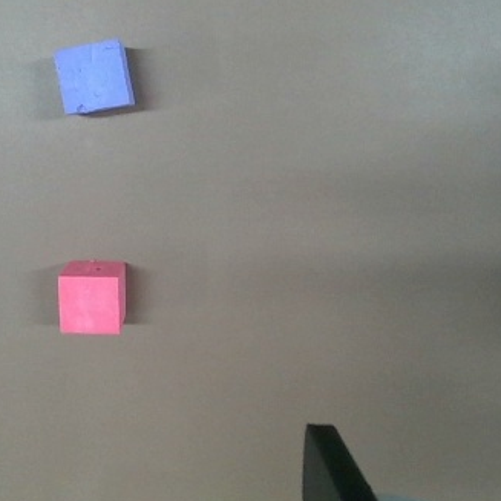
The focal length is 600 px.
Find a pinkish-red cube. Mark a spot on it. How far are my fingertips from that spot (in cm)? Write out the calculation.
Where the fingertips would meet: pixel (129, 457), depth ≈ 16.4 cm
Pinkish-red cube: pixel (91, 297), depth ≈ 58.3 cm
Forward = object depth − fingertip depth = 58.3 − 16.4 = 41.9 cm
Right of the fingertips ≈ -6.4 cm
Down from the fingertips ≈ 0.1 cm
Distance = √(forward² + right² + down²) = √(41.9² + (-6.4)² + 0.1²) = 42.4 cm
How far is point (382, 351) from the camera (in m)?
0.643
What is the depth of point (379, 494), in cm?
67.7
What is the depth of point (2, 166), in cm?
61.6
